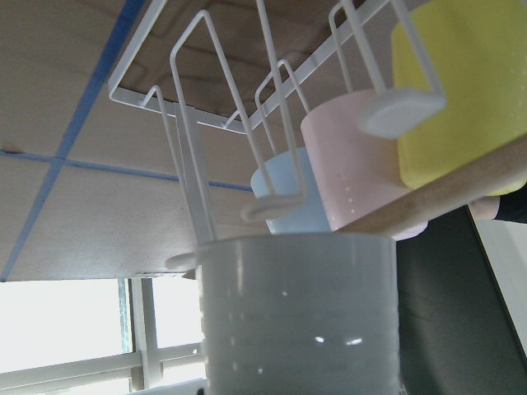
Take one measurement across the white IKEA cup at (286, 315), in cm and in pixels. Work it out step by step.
Real span ≈ 6.4 cm
Edges: (201, 317), (397, 313)
Span in pixels = √((397 - 201)² + (317 - 313)²) = 196 px
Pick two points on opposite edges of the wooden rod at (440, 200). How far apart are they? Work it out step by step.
Real span ≈ 1.3 cm
Edges: (432, 182), (446, 211)
Span in pixels = √((446 - 432)² + (211 - 182)²) = 32 px
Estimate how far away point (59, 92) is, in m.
0.287
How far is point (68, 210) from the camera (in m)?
0.455
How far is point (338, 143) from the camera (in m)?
0.219
